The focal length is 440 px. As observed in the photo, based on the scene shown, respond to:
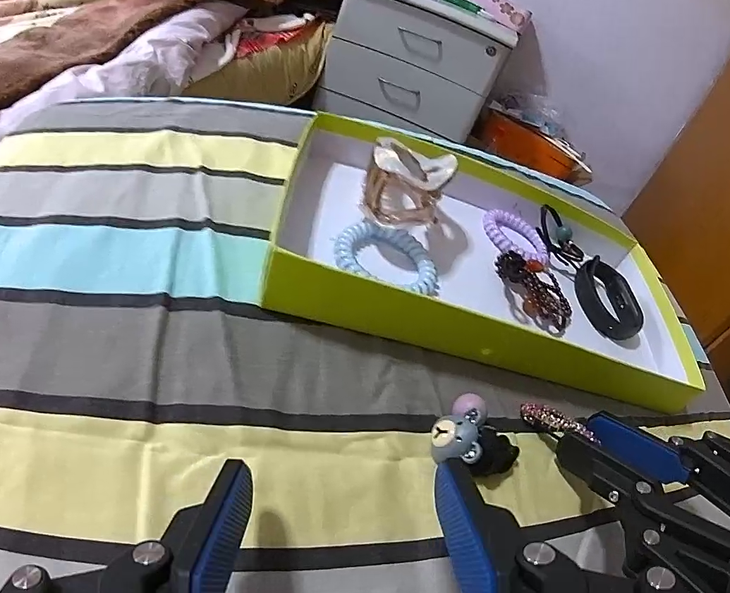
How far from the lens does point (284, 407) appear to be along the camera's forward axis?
0.512ft

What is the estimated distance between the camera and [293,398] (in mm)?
160

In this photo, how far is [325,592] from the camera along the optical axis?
11.5 centimetres

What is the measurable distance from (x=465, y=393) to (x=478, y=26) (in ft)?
2.948

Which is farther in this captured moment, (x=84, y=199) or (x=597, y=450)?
(x=84, y=199)

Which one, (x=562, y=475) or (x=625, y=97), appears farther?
(x=625, y=97)

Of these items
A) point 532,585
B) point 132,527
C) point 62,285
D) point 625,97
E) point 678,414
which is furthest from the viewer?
point 625,97

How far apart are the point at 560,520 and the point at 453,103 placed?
37.43 inches

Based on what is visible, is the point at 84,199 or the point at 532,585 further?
the point at 84,199

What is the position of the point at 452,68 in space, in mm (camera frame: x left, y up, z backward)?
(-199, 520, -871)

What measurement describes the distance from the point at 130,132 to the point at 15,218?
0.349 feet

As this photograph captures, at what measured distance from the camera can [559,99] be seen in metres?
1.208

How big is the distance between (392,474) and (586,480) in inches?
3.62

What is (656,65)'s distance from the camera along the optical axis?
1.010m

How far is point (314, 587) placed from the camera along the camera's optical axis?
0.115 meters

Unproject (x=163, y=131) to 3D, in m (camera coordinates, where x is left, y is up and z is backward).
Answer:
(0.133, 0.117, -0.259)

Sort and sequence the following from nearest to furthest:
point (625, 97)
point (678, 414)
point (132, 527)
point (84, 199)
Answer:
point (132, 527) → point (84, 199) → point (678, 414) → point (625, 97)

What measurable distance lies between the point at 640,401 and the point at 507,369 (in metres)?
0.103

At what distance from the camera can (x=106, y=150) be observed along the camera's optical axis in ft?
0.755

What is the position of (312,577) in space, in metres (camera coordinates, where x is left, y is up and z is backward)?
(0.016, -0.089, -0.117)

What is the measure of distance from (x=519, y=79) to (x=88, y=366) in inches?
56.40

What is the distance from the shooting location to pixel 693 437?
232 mm

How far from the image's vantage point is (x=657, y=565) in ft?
0.331
